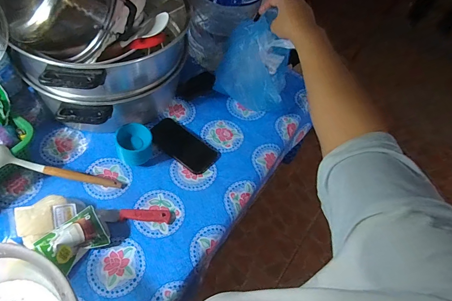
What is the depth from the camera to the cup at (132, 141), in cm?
62.8
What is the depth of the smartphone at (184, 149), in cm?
67.0
